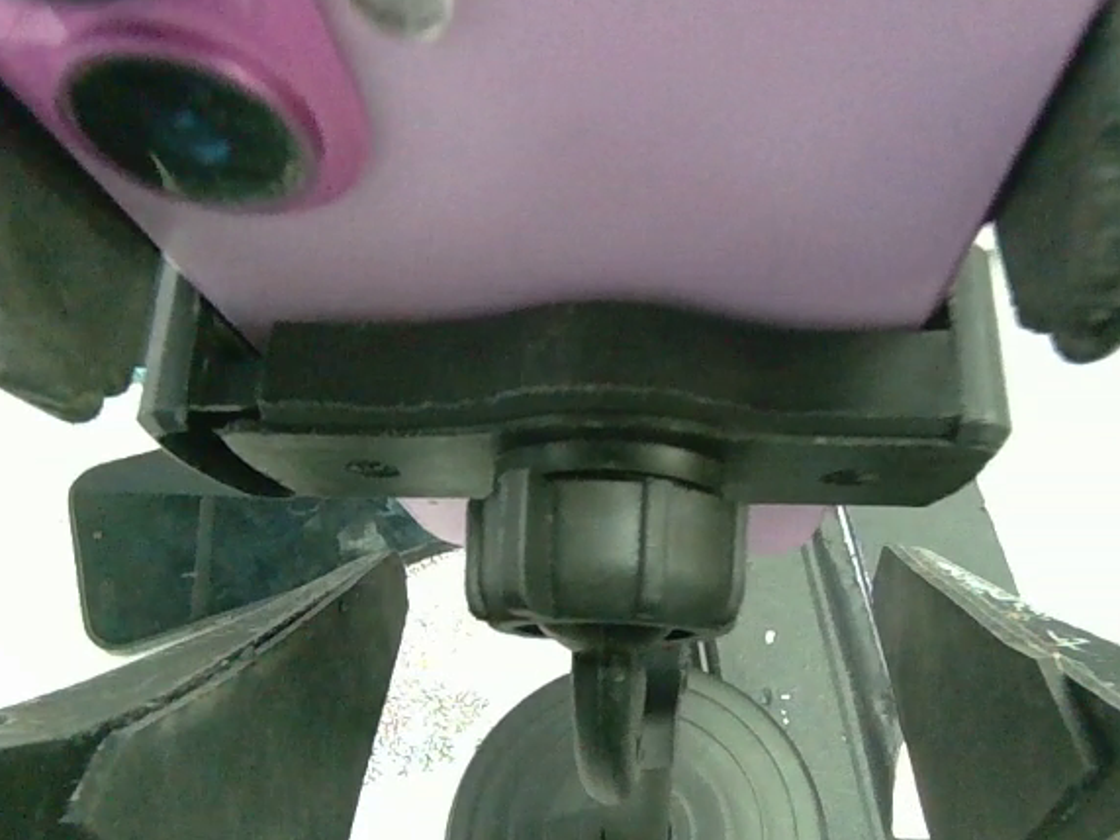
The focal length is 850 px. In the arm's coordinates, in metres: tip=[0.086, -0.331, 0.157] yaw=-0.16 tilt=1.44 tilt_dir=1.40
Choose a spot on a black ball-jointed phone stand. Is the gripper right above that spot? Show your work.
Black ball-jointed phone stand: pixel (600, 402)
Spot straight below the gripper: (604, 758)
Gap right in the picture: about -0.009 m
Gap up in the picture: about -0.020 m (as if seen from straight overhead; perspective puts the point's pixel above the landing spot)
Picture right, in the arm's axes = (cos(yaw), sin(yaw)) = (cos(-0.16), sin(-0.16)) = (0.987, -0.159)
Picture up, in the arm's axes = (-sin(yaw), cos(yaw)) = (0.159, 0.987)
Move = gap right * picture right + gap up * picture up = -0.009 * (0.987, -0.159) + (-0.020) * (0.159, 0.987) = (-0.012, -0.018) m
New position = tip + move = (0.086, -0.331) + (-0.012, -0.018) = (0.074, -0.349) m
Distance to move = sqrt((-0.012)^2 + (-0.018)^2) = 0.022 m
Lined up (within 0.02 m)? 0.022 >= 0.02, so no
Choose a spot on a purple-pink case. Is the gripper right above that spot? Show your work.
Purple-pink case: pixel (600, 159)
Spot straight below the gripper: (604, 758)
Gap right in the picture: about -0.010 m
Gap up in the picture: about -0.014 m (as if seen from straight overhead; perspective puts the point's pixel above the landing spot)
Picture right, in the arm's axes = (cos(yaw), sin(yaw)) = (cos(-0.16), sin(-0.16)) = (0.987, -0.159)
Picture up, in the arm's axes = (-sin(yaw), cos(yaw)) = (0.159, 0.987)
Move = gap right * picture right + gap up * picture up = -0.010 * (0.987, -0.159) + (-0.014) * (0.159, 0.987) = (-0.012, -0.012) m
New position = tip + move = (0.086, -0.331) + (-0.012, -0.012) = (0.074, -0.343) m
Distance to move = sqrt((-0.012)^2 + (-0.012)^2) = 0.017 m
Lined up (within 0.02 m)? 0.017 < 0.02, so yes
